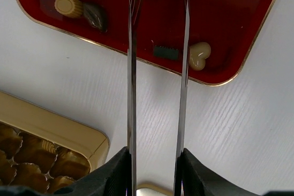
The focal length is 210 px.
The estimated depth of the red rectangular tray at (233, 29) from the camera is 21.1 centimetres.
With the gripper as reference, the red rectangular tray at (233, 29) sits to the right.
